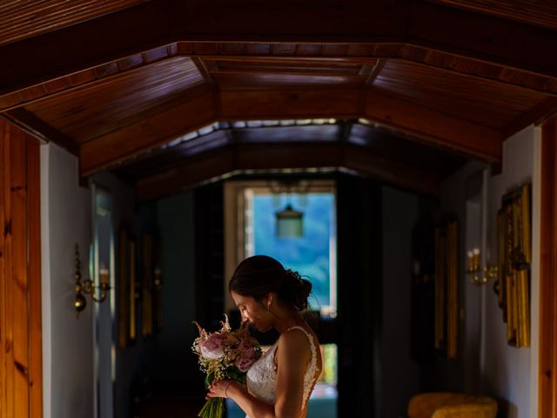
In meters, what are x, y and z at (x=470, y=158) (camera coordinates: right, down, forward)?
(1.43, -0.37, 6.25)

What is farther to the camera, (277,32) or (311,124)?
(311,124)

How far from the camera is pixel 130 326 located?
8.10 meters

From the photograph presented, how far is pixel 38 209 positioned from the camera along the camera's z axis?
15.2 feet

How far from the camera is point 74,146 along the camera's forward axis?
5.51 metres

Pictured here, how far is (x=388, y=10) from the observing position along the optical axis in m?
3.35

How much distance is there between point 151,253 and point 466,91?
5592 millimetres

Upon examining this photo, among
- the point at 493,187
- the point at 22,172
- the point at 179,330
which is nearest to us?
the point at 22,172

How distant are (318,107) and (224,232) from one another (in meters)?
6.36

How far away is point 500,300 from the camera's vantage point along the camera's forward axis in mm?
5344

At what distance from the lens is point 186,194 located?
1128cm

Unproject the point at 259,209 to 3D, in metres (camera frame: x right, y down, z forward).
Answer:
(-0.27, 0.01, 12.04)

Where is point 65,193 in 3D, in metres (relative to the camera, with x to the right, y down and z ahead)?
(-1.32, -0.09, 5.21)

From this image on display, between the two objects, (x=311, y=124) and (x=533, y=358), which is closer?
(x=533, y=358)

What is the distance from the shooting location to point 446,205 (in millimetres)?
8180

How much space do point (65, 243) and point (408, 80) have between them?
7.54 ft

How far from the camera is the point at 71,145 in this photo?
5.42m

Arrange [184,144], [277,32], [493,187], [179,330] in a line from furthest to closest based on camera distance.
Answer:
[179,330]
[184,144]
[493,187]
[277,32]

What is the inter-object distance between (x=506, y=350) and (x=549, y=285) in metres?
1.16

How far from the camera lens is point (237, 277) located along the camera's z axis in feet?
10.5

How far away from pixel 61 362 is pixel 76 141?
147cm

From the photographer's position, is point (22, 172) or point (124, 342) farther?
point (124, 342)

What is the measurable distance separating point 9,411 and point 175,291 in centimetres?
692
